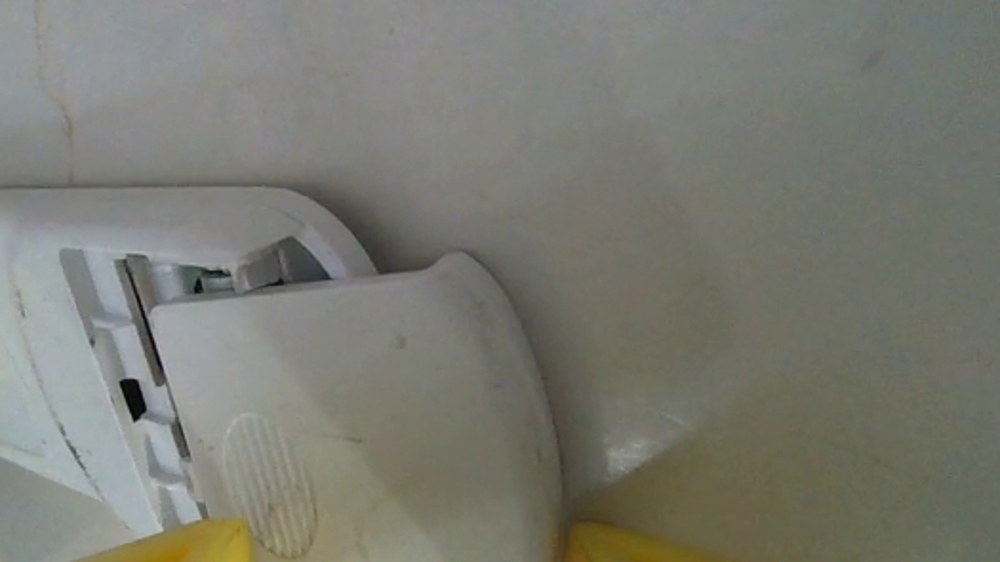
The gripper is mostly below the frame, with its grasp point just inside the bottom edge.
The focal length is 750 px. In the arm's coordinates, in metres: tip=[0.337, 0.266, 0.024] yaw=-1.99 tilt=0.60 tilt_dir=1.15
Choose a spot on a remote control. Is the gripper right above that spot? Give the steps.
Remote control: pixel (0, 307)
Going straight down, the gripper lands at: (407, 555)
Error right in the image ≈ -0.073 m
Error up in the image ≈ 0.017 m
Image right, in the arm's axes = (cos(yaw), sin(yaw)) = (cos(-1.99), sin(-1.99)) = (-0.407, -0.913)
Image up, in the arm's axes = (-sin(yaw), cos(yaw)) = (0.913, -0.407)
Move = error right × image right + error up × image up = -0.073 × (-0.407, -0.913) + 0.017 × (0.913, -0.407) = (0.045, 0.060) m
Target = tip + move = (0.337, 0.266) + (0.045, 0.060) = (0.382, 0.326) m
Length of the move = √(0.045² + 0.060²) = 0.075 m
Lined up (within 0.02 m)? 0.075 ≥ 0.02, so no
